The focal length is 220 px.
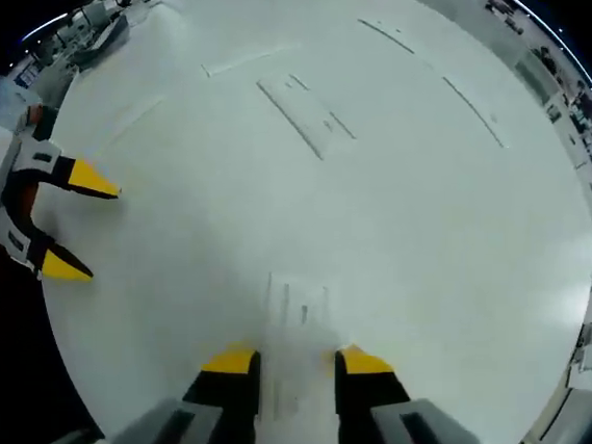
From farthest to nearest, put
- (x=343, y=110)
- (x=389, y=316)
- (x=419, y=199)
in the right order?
1. (x=343, y=110)
2. (x=419, y=199)
3. (x=389, y=316)

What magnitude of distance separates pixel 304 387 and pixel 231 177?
14.4 cm

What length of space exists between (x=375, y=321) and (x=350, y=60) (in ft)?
0.805

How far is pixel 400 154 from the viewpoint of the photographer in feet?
0.492

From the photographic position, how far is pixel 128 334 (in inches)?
4.35

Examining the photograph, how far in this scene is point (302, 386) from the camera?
106 mm

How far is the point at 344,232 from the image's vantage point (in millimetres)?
133

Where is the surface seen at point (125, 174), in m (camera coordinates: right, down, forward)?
(-0.147, -0.046, 0.146)

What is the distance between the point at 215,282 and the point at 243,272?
19 mm

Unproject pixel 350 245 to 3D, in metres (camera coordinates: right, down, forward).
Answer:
(0.033, 0.014, 0.130)

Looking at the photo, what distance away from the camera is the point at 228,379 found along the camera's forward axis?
0.070m

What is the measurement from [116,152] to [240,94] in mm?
133

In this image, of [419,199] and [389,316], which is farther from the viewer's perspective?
[419,199]

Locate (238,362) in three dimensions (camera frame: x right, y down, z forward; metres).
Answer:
(-0.026, 0.062, 0.081)

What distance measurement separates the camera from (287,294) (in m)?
0.122

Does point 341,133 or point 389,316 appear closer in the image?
point 389,316

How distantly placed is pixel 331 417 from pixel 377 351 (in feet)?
0.181

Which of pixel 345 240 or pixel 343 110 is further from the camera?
pixel 343 110

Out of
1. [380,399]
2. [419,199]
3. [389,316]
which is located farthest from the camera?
[419,199]

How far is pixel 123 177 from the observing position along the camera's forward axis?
14.5 centimetres

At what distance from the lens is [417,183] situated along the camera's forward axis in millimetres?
144

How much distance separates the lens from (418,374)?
4.17 inches

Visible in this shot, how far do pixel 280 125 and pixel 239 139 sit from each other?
0.032 m
